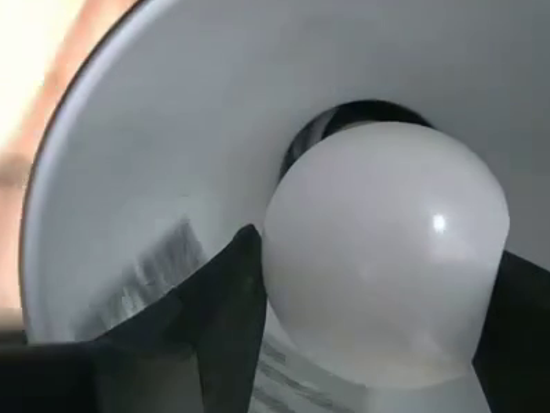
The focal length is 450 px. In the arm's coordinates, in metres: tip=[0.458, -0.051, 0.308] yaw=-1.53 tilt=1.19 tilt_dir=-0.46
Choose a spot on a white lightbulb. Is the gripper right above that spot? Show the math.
White lightbulb: at (383, 250)
Spot straight below the gripper: (373, 257)
Gap right in the image ≈ -0.020 m (measured in the arm's xy plane; from this camera angle, the point appears right of the landing spot)
Gap up in the image ≈ -0.011 m
Image right, in the arm's axes = (cos(yaw), sin(yaw)) = (cos(-1.53), sin(-1.53)) = (0.041, -0.999)
Image up, in the arm's axes = (-sin(yaw), cos(yaw)) = (0.999, 0.041)
Move = gap right × image right + gap up × image up = -0.020 × (0.041, -0.999) + (-0.011) × (0.999, 0.041) = (-0.012, 0.020) m
Goal = tip + move = (0.458, -0.051) + (-0.012, 0.020) = (0.446, -0.031) m
Distance to move = √((-0.012)² + 0.020²) = 0.023 m
Lined up (within 0.02 m)? 0.023 ≥ 0.02, so no
